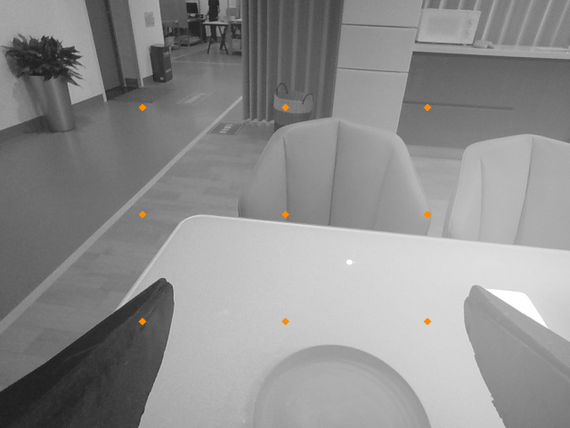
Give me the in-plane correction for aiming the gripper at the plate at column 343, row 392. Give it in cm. 6.5 cm right / 33.8 cm down
